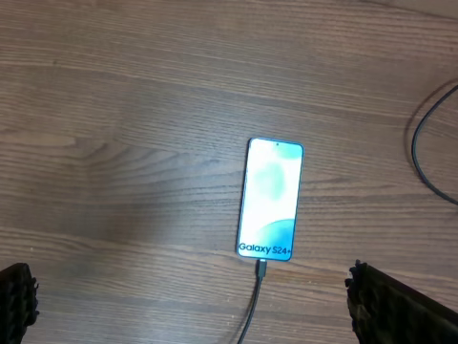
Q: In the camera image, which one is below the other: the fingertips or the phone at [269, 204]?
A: The fingertips appear below the phone at [269, 204] in the camera image.
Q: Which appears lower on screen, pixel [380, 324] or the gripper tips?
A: Pixel [380, 324] is lower in the frame.
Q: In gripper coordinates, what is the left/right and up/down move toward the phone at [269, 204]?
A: Move 11.3 centimetres right and 14.7 centimetres down.
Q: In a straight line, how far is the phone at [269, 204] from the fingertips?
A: Close to 33.5 centimetres.
